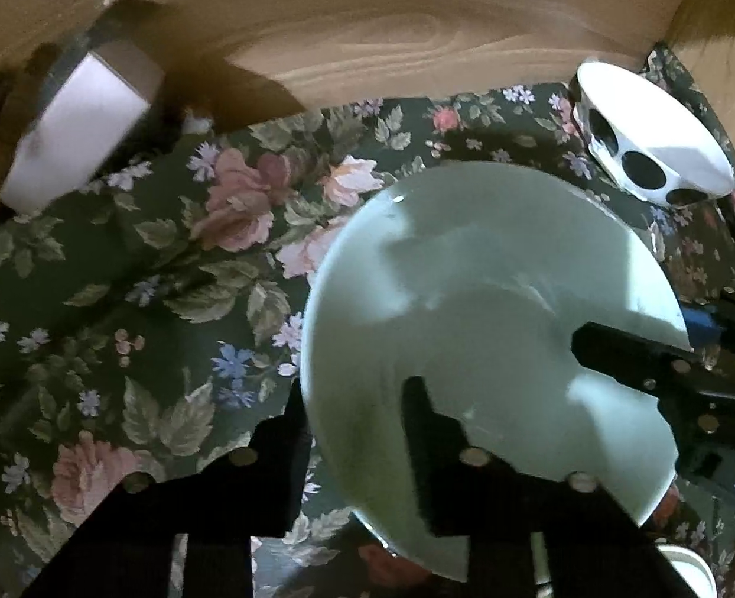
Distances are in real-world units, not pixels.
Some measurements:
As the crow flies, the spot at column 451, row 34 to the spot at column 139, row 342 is 25.0 centimeters.
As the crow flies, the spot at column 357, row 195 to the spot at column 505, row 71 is 16.2 centimeters.
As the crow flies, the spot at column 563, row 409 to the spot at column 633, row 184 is 15.9 centimeters.
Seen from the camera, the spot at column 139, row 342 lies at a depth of 13.9 centimeters.
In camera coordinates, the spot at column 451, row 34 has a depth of 18.2 centimeters.
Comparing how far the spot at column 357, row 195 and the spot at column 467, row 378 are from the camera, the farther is the spot at column 357, row 195.
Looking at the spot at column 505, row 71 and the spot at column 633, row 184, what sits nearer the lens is the spot at column 633, row 184.
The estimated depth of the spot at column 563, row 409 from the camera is 13.5 centimeters.
